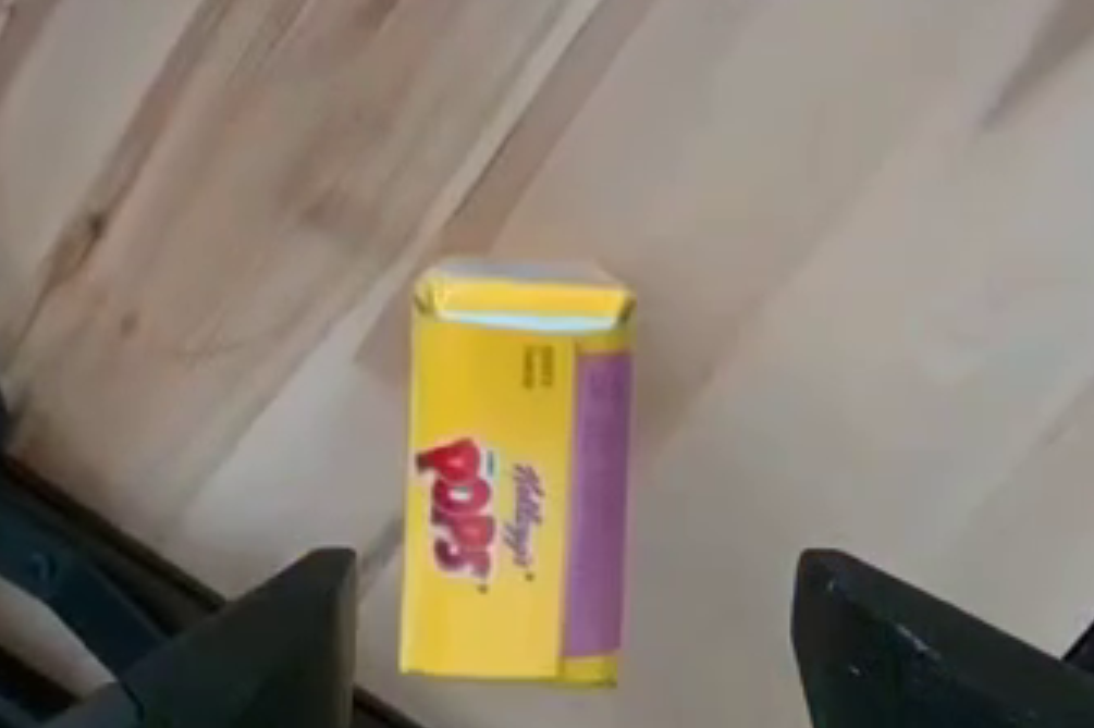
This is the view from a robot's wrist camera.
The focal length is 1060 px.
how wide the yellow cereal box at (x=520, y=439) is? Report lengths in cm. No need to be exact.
4

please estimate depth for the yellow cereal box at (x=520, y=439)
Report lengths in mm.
180

